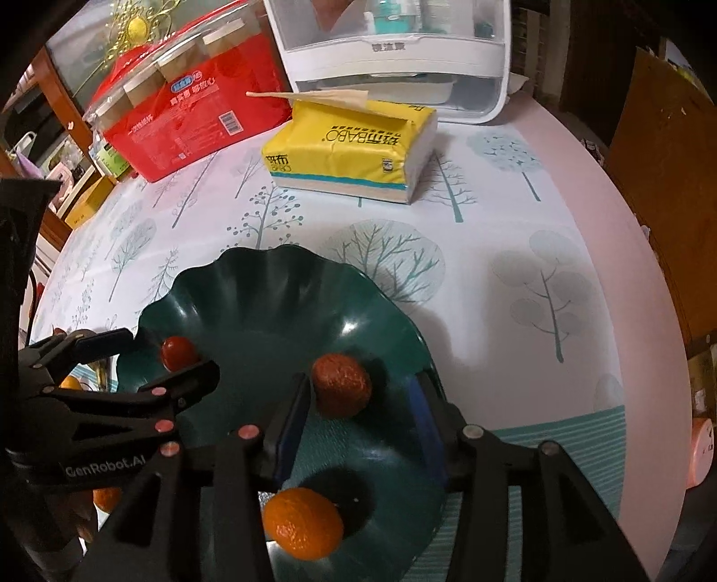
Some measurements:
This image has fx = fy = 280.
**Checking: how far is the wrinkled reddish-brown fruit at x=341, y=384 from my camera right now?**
11.8 centimeters

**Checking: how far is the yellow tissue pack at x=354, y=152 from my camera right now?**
17.1 centimeters

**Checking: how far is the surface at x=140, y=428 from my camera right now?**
6.8 centimeters

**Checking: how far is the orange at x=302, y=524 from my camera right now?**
8.4 centimeters

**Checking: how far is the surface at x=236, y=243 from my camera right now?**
21.6 centimeters

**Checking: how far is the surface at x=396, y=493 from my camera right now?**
10.4 centimeters

